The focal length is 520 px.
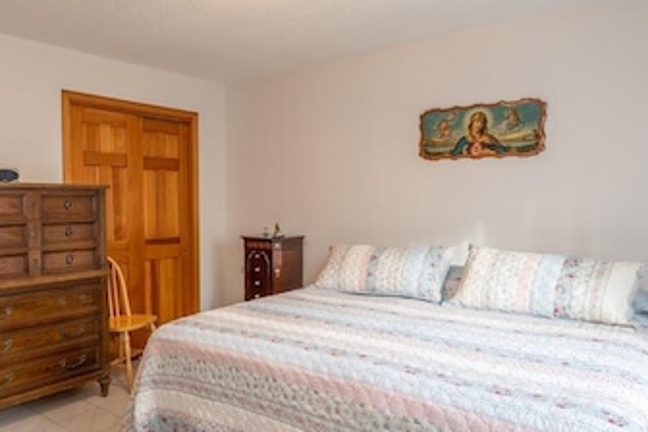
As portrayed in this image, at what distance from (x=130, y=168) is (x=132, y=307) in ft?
3.65

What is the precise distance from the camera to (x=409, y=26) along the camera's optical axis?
3342 mm

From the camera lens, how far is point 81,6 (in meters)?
2.62

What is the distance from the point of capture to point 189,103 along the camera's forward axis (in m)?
4.29

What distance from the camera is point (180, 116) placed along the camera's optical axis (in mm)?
4215

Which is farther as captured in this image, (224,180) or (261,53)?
(224,180)

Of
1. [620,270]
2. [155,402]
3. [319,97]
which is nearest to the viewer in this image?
[155,402]

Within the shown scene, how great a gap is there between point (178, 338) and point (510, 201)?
218 cm

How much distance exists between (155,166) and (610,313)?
3.17m

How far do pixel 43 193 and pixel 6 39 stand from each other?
1.05 meters

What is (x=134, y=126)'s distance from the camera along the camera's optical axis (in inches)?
153

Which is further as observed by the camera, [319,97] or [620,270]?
[319,97]

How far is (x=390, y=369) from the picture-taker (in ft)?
6.33

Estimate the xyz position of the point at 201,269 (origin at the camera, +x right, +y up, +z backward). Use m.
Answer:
(-1.11, -0.47, -4.48)

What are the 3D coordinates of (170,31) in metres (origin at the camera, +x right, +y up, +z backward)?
(-0.97, 1.14, -3.13)

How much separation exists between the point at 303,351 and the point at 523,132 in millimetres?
2051

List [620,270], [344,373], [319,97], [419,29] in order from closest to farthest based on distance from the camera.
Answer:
[344,373] → [620,270] → [419,29] → [319,97]

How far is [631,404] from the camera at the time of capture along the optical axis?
5.71ft

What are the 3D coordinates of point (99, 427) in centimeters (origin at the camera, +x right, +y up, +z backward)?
(-126, -118, -271)

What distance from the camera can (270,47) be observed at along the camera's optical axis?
141 inches

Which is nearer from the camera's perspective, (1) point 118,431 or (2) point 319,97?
(1) point 118,431

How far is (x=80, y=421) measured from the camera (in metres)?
2.76

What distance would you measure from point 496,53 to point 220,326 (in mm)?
2369
